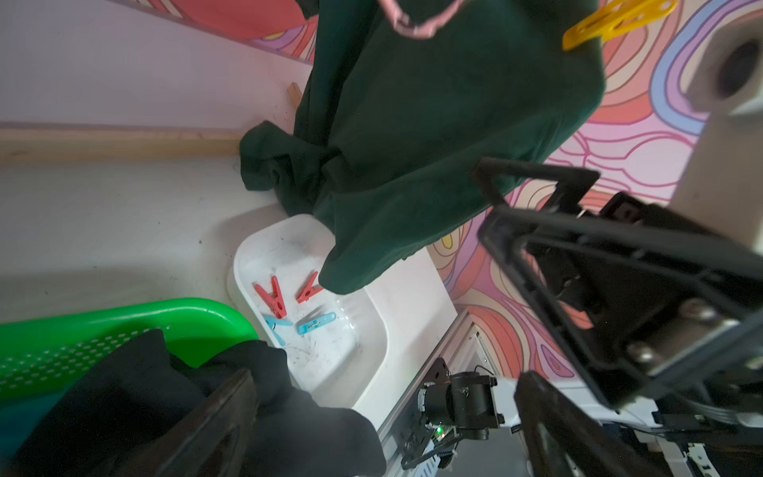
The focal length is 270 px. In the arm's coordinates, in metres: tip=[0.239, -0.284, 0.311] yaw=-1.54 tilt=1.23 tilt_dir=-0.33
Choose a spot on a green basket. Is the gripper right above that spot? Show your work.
Green basket: at (70, 351)
Spot straight below the gripper: (173, 417)
Error right in the image ≈ -0.091 m
Error up in the image ≈ 0.031 m
Image right, in the arm's axes = (cos(yaw), sin(yaw)) = (cos(-1.54), sin(-1.54)) = (0.031, -1.000)
Image up, in the arm's axes = (-sin(yaw), cos(yaw)) = (1.000, 0.031)
Move = error right × image right + error up × image up = -0.091 × (0.031, -1.000) + 0.031 × (1.000, 0.031) = (0.028, 0.092) m
New position = tip + move = (0.239, -0.284) + (0.028, 0.092) = (0.267, -0.192) m
Distance to move = √(0.028² + 0.092²) = 0.096 m
Lined up (within 0.02 m)? 0.096 ≥ 0.02, so no
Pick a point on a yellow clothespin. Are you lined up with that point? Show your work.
Yellow clothespin: at (613, 25)
Spot straight below the gripper: (173, 417)
Error right in the image ≈ 0.084 m
Error up in the image ≈ 0.198 m
Image right, in the arm's axes = (cos(yaw), sin(yaw)) = (cos(-1.54), sin(-1.54)) = (0.031, -1.000)
Image up, in the arm's axes = (-sin(yaw), cos(yaw)) = (1.000, 0.031)
Move = error right × image right + error up × image up = 0.084 × (0.031, -1.000) + 0.198 × (1.000, 0.031) = (0.201, -0.078) m
New position = tip + move = (0.239, -0.284) + (0.201, -0.078) = (0.440, -0.362) m
Distance to move = √(0.201² + (-0.078)²) = 0.216 m
Lined up (within 0.02 m)? 0.216 ≥ 0.02, so no
